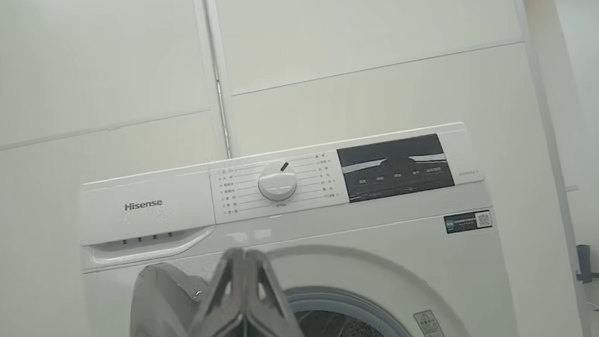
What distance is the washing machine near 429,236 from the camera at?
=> 49.4 cm
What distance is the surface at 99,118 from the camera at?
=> 97.4 cm
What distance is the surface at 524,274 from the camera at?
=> 105.5 cm
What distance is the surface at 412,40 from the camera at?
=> 106.1 cm
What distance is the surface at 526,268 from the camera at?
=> 105.7 cm
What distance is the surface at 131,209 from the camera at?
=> 45.2 cm
